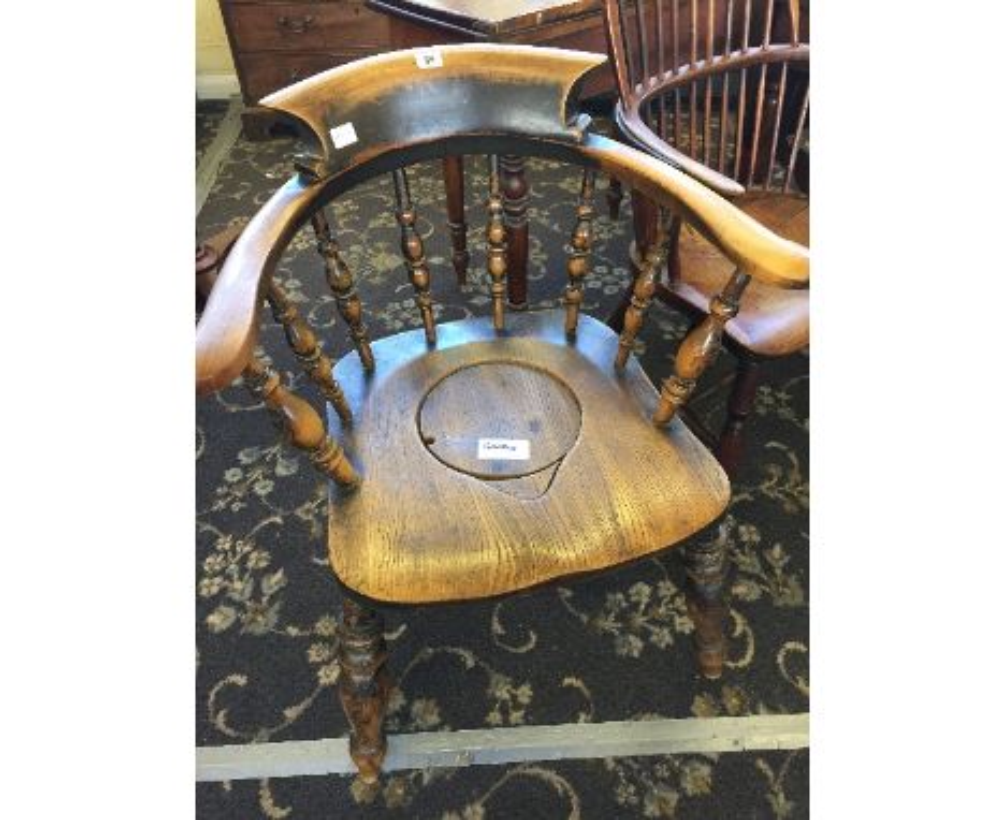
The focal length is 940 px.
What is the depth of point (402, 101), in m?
1.100
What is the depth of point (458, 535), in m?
1.052
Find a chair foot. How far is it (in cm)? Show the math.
Pixel: (363, 685)
Edges: (355, 602), (370, 782)
Apparent span = sqrt((370 - 355)**2 + (782 - 602)**2) = 181 px
Real span ~ 22.4 cm
Depth = focal length * real span / apparent span = 940 * 22.4 / 181 = 116.3 cm
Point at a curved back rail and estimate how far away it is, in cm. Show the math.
Pixel: (445, 127)
Edges: (239, 239), (802, 247)
Apparent span = sqrt((802 - 239)**2 + (247 - 239)**2) = 563 px
Real span ~ 65.4 cm
Depth = focal length * real span / apparent span = 940 * 65.4 / 563 = 109.2 cm
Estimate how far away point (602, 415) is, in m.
1.177
